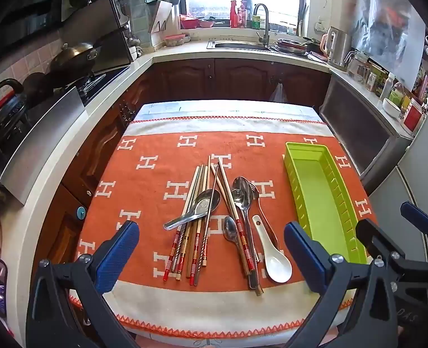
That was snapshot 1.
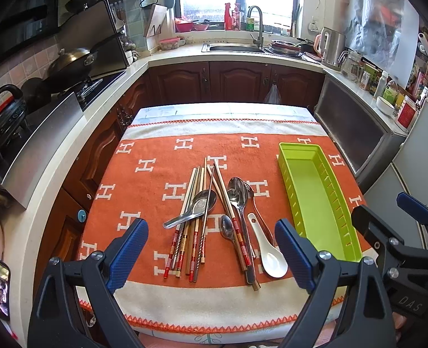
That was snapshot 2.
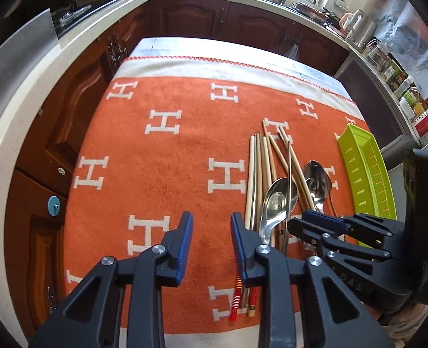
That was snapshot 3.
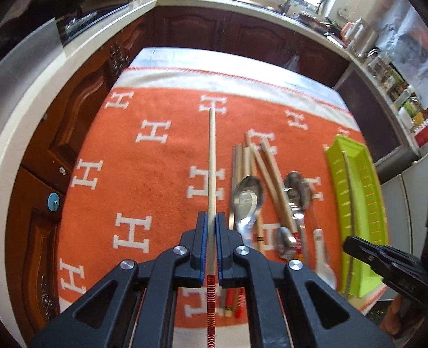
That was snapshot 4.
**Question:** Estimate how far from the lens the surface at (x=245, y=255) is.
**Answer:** 7.7 cm

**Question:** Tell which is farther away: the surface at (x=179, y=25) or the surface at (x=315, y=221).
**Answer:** the surface at (x=179, y=25)

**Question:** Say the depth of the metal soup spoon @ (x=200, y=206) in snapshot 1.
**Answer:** 30.5 cm

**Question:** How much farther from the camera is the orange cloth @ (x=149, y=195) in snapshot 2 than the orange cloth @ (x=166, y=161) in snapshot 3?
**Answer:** 14.5 cm

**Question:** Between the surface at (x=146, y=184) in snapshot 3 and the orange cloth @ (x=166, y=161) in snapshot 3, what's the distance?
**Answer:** 3.7 cm

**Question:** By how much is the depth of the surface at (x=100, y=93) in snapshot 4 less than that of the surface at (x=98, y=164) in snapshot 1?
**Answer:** 10.9 cm

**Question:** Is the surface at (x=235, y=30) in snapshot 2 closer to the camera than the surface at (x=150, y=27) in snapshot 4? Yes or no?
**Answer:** no

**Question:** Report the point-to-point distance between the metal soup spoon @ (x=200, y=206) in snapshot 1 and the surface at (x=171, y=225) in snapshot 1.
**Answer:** 7.1 cm

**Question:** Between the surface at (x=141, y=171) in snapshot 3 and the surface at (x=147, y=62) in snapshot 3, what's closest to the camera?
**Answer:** the surface at (x=141, y=171) in snapshot 3

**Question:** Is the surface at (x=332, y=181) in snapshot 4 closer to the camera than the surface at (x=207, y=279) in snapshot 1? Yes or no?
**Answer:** no

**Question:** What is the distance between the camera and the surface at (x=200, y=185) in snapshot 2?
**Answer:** 36.0 cm

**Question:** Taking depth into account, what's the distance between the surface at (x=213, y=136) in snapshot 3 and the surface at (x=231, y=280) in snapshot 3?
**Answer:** 18.2 cm

